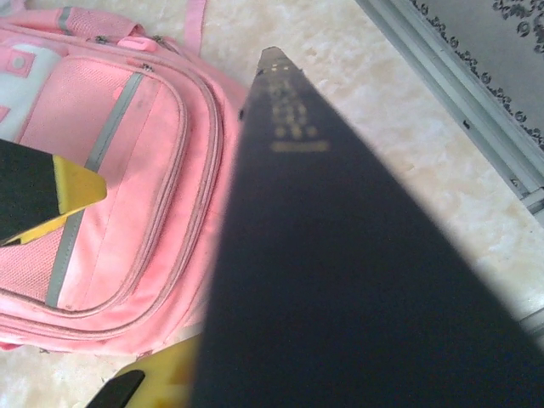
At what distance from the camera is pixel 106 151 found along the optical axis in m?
0.267

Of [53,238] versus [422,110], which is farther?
[422,110]

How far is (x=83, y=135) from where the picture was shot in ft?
0.930

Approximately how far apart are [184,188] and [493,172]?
302 millimetres

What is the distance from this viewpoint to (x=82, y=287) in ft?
0.845

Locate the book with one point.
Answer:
(340, 256)

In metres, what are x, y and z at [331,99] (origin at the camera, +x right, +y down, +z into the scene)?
(0.068, -0.123, 0.382)

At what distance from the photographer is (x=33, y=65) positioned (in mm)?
315

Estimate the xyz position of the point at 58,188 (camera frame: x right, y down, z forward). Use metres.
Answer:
(-0.125, -0.011, 0.193)

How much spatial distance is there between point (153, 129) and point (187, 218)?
78mm

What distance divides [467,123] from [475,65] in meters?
0.084

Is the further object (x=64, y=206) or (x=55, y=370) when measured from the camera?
(x=55, y=370)

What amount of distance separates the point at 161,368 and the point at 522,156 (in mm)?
413

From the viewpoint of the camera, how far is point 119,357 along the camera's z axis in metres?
0.367

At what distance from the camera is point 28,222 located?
18.3 centimetres

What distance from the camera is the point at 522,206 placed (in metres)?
0.323

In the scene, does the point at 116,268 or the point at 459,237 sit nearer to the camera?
the point at 116,268

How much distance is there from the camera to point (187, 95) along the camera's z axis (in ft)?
0.992
